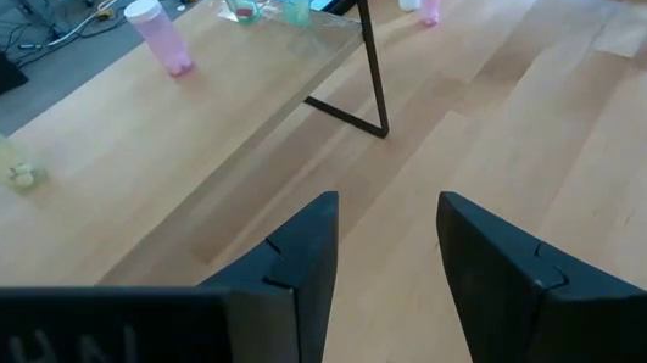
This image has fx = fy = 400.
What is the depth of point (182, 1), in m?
2.615
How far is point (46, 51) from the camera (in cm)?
254.5
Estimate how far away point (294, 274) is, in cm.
6.4
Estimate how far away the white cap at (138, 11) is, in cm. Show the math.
Physical size ≈ 2.6 cm
Edge pixels: (127, 17), (159, 2)
Size in the image = √((159 − 127)² + (17 − 2)²) = 35 px
Distance from the camera = focal length × physical size ÷ size in the image = 400 × 2.6 ÷ 35 = 29.7 cm
